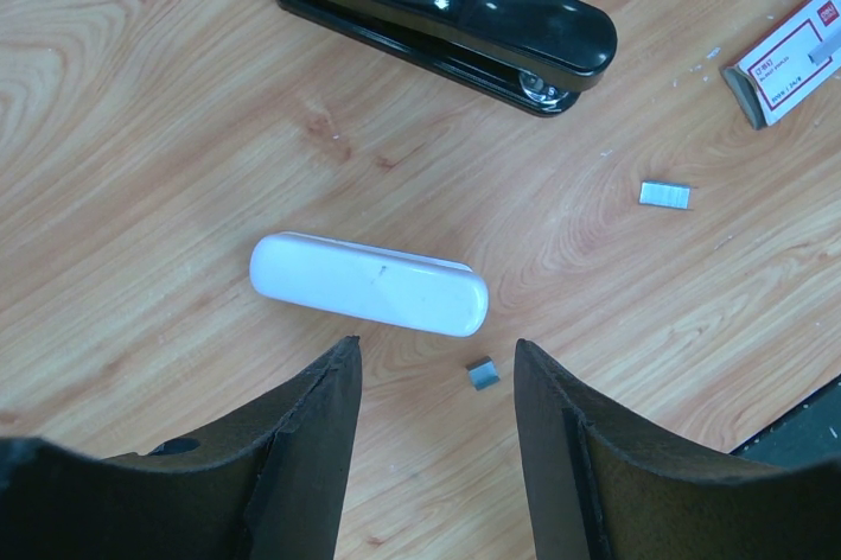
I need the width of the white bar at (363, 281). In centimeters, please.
approx. 3.2 centimeters
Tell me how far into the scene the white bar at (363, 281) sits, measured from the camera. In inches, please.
approx. 8.6 inches
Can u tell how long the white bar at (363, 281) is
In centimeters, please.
approx. 10.4 centimeters
